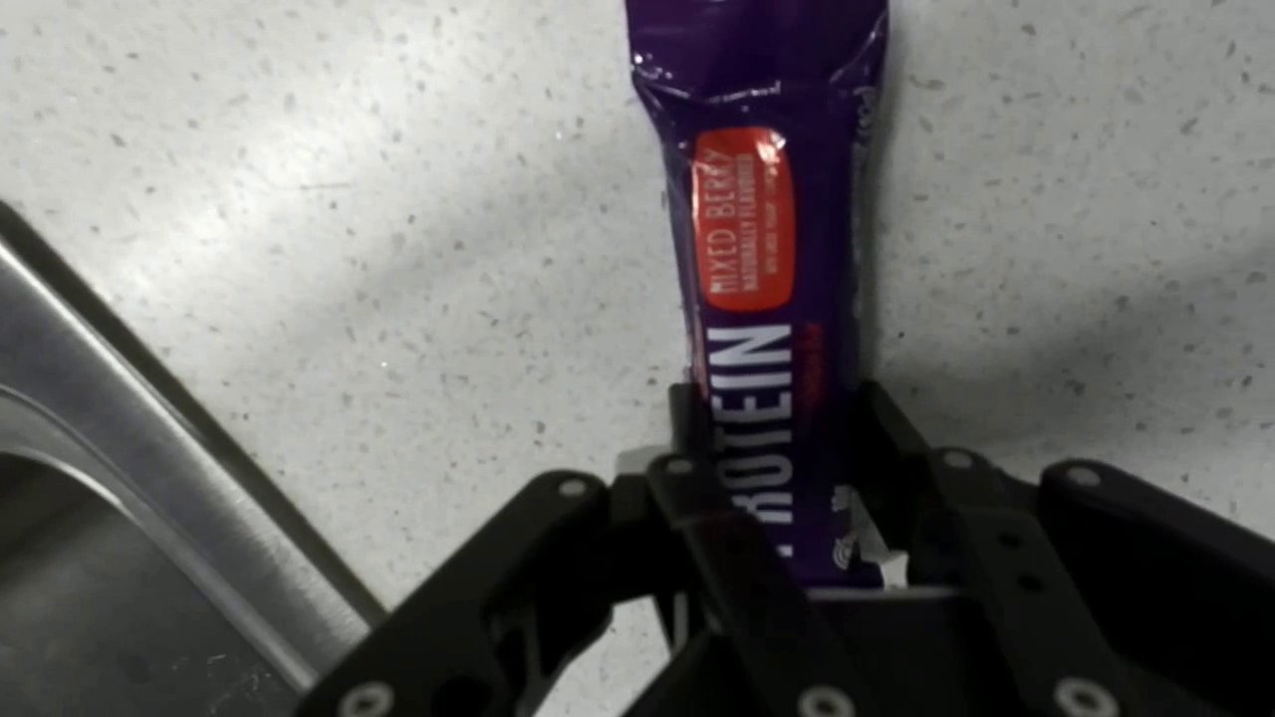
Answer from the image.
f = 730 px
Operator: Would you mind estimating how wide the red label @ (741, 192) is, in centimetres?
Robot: Just about 1.8 cm.
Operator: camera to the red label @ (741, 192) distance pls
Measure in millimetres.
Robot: Approximately 134 mm.
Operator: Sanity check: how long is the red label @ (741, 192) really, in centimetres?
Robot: 3.4 cm end to end.
